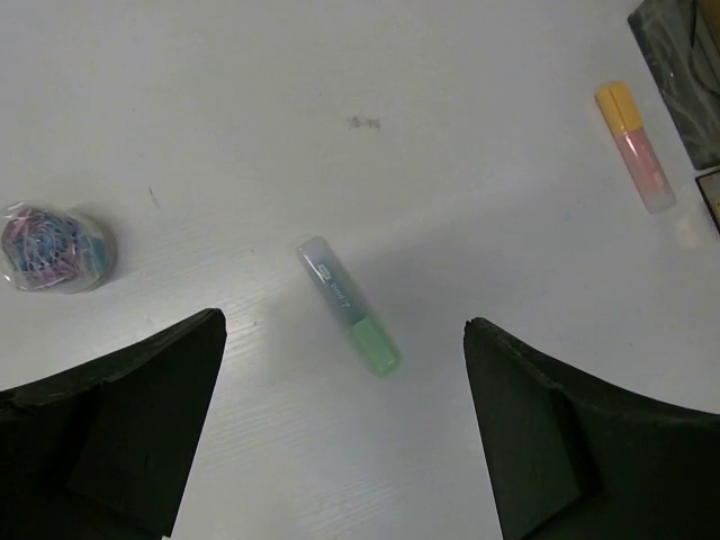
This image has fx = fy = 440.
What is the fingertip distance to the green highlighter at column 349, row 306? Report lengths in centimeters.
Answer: My estimate: 19.0 cm.
